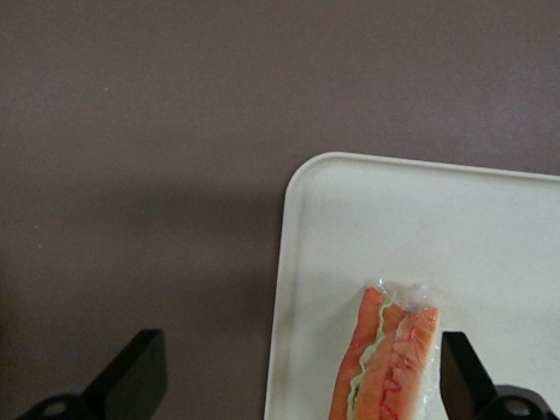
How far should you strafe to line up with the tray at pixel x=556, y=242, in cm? Probably 15.7 cm to the right.
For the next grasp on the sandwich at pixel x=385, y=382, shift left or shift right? Pretty sure it's right.
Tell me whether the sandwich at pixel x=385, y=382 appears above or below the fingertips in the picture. The sandwich at pixel x=385, y=382 appears below the fingertips in the picture.
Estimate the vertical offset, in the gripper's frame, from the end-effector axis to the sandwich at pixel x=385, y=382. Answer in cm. It's 6.5 cm down.
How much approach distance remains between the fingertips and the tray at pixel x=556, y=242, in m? Close to 0.147 m.
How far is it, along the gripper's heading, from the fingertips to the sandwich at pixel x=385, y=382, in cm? 7.6 cm in the pointing direction.
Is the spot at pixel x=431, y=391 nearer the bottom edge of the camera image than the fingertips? Yes.
